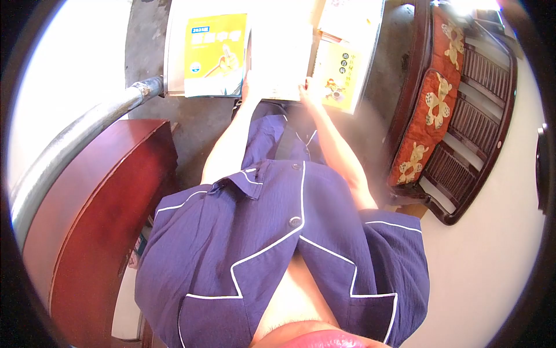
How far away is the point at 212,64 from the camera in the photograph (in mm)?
480

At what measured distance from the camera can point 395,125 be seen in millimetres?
1105

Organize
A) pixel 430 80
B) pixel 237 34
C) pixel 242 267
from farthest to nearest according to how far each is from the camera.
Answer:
pixel 430 80
pixel 237 34
pixel 242 267

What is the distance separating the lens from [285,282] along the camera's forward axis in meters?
0.178

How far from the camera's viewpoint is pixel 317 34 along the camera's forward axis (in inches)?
18.77

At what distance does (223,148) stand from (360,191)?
31.2 cm

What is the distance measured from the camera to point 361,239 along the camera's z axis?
19.7 centimetres

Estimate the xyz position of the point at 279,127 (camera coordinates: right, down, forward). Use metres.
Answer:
(0.002, -0.120, 0.492)

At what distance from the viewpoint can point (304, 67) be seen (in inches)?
20.41

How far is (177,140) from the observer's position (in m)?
1.327

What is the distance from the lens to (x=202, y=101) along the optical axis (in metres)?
1.226

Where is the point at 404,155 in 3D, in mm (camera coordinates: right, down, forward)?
(925, -112, 1063)

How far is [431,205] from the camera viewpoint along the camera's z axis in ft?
3.415

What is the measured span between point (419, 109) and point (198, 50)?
4.118 ft

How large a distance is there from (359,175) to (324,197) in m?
0.153

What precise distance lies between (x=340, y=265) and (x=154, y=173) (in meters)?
1.209

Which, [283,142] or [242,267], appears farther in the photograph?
[283,142]

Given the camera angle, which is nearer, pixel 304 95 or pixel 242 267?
pixel 242 267

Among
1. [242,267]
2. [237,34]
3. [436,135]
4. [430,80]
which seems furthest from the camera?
[436,135]

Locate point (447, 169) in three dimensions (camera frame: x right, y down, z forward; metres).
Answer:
(1.395, -0.009, 0.966)

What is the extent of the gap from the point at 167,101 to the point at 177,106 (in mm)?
124

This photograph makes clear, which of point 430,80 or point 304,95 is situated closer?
point 304,95

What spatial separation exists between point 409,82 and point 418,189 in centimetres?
92.0
